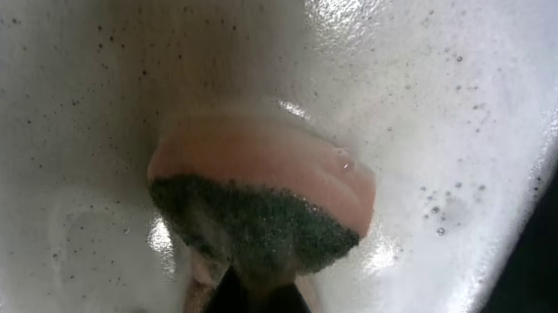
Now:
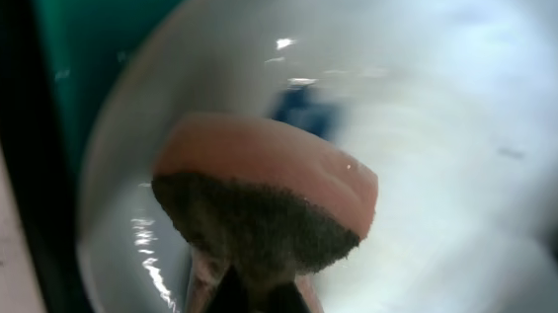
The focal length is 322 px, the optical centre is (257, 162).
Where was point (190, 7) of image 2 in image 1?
out of view
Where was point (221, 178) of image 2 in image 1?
moved
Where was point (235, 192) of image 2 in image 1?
moved
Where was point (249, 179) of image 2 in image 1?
moved
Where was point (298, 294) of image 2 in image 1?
on the gripper
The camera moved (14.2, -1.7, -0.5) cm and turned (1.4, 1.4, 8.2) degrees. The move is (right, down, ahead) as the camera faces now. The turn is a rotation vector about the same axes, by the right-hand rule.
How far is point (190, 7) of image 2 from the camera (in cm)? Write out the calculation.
Same point in image 1: out of view, so can't triangulate
Depth ≈ 9.1 cm
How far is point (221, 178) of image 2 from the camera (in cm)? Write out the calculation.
Same point in image 1: it moved, so can't triangulate
Depth ≈ 8.2 cm
